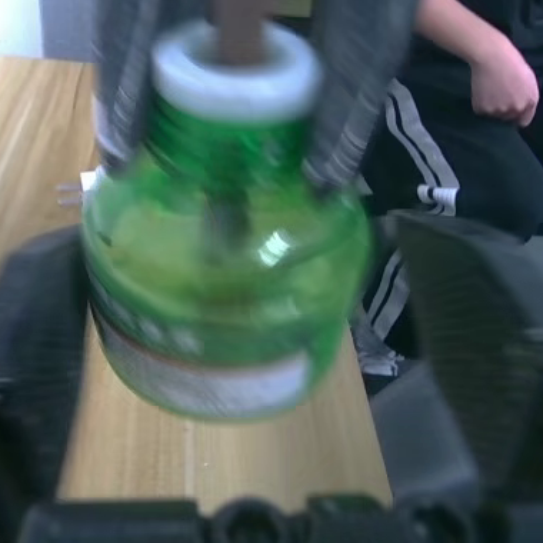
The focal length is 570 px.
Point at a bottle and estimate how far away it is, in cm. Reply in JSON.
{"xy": [225, 272], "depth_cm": 7.8}
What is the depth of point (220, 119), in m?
0.07
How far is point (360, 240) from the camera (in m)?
0.08
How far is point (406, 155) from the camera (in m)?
0.86
